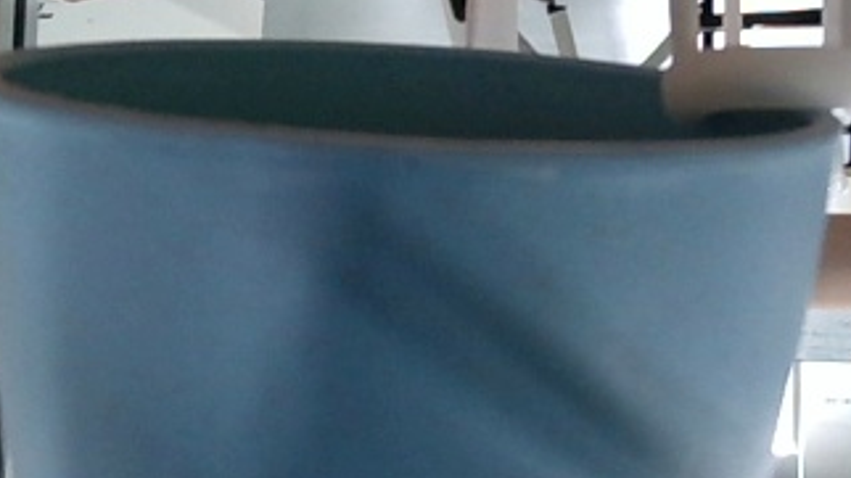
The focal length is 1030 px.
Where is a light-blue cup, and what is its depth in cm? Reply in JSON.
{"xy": [395, 344], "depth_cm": 6.9}
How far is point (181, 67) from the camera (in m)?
0.112
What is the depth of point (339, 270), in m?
0.068
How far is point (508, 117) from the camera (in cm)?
12.9
